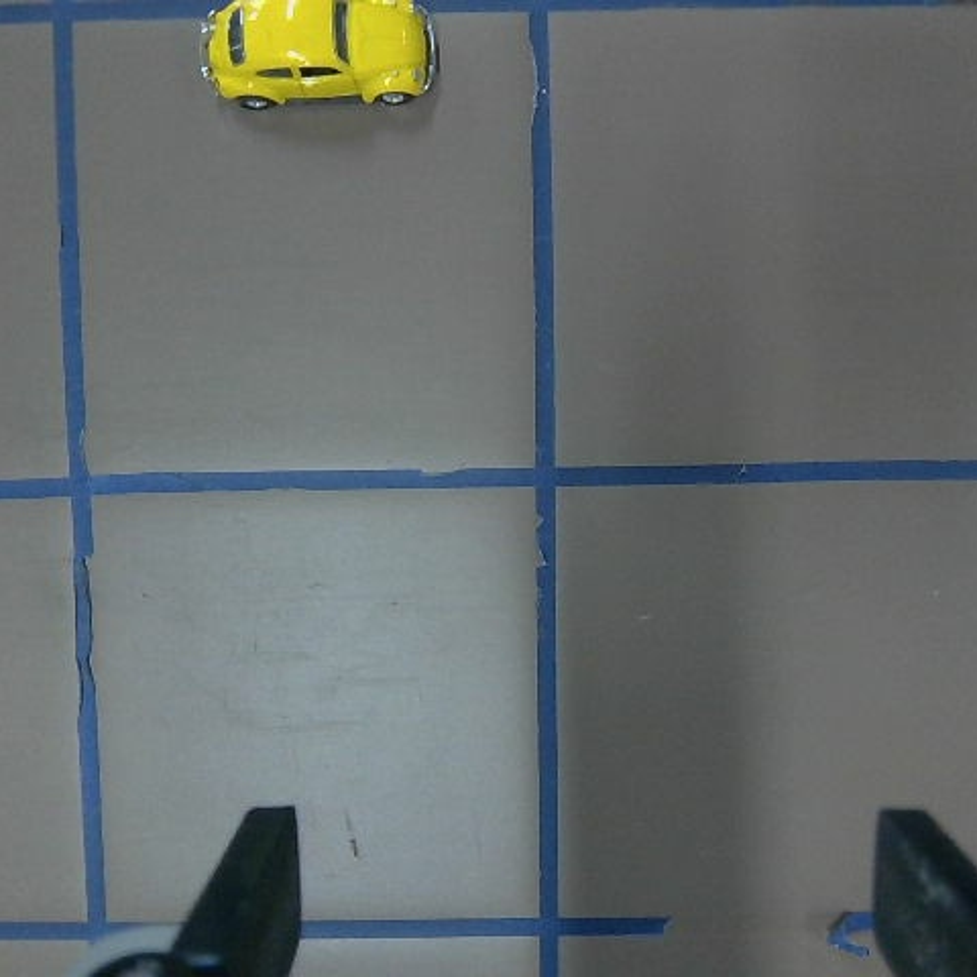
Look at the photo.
1. Find the left/right offset of the yellow beetle car at pixel (271, 51) relative to the tips of the gripper. Give it in centimetres. Leave out the unit. Positive means right.
-12.5
2. Seen from my wrist camera, is the yellow beetle car at pixel (271, 51) above or below my line, and how far, in centimetres? Leave out the unit. Count up as positive.
23.7
3. Is the yellow beetle car at pixel (271, 51) still farther away than 70 cm along the line the tool tip is pointing? (Y/N)
N
